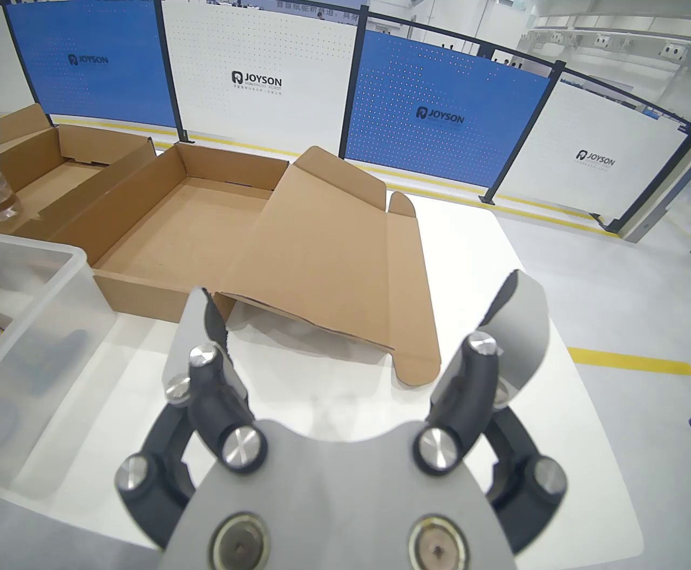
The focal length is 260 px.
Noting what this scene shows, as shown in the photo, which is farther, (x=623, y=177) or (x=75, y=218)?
(x=623, y=177)

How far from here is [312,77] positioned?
1.950 m

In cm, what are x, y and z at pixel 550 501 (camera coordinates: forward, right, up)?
(5.5, 4.9, -5.3)

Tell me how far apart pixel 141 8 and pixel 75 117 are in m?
1.325

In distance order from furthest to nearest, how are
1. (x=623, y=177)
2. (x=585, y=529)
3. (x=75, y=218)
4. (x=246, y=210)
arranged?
(x=623, y=177) > (x=246, y=210) > (x=75, y=218) > (x=585, y=529)

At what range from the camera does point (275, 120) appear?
220.0 cm

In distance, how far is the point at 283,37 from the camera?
1782mm

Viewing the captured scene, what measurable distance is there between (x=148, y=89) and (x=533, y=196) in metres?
3.632

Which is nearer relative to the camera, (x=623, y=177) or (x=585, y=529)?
(x=585, y=529)

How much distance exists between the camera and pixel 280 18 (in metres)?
1.708

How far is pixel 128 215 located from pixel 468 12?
124.24 inches

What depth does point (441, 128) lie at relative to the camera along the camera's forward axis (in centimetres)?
212.7

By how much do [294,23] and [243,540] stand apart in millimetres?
2513

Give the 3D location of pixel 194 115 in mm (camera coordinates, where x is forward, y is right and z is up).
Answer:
(2200, -1332, 1419)

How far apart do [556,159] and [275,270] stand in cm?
286.9

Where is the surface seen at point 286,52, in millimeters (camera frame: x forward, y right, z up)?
(1844, -427, 1667)

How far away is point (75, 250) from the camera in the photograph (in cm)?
22.2

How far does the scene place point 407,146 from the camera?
7.433ft

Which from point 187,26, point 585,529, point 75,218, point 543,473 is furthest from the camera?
point 187,26

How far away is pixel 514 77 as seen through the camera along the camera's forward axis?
1.798 metres

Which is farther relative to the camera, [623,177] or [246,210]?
[623,177]

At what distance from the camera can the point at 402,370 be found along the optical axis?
0.954 feet

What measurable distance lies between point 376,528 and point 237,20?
8.637 feet
